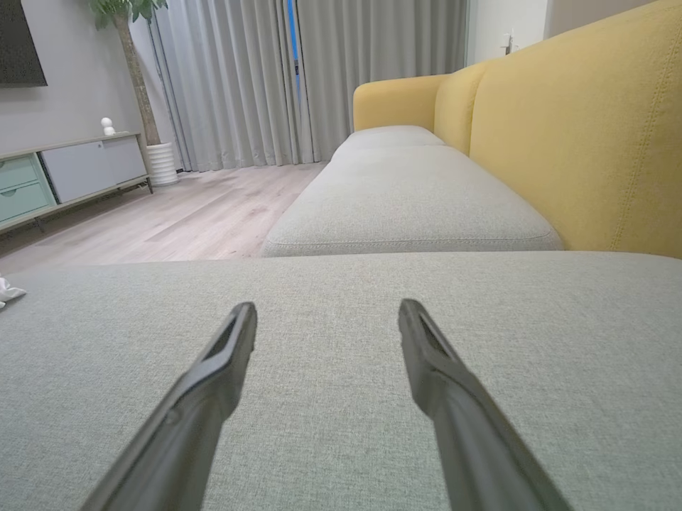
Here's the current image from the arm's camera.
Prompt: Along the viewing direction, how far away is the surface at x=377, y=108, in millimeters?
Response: It's 2674 millimeters away.

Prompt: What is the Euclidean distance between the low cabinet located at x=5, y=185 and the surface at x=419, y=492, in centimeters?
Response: It comes to 246.1 centimeters.

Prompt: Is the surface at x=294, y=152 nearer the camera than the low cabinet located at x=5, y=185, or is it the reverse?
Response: Going with the low cabinet located at x=5, y=185.

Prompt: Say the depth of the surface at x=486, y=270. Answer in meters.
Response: Looks like 0.392 meters.

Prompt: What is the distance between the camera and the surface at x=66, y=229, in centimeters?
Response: 210.8 centimeters from the camera.

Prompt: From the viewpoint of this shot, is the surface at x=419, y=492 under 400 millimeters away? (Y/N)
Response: Y

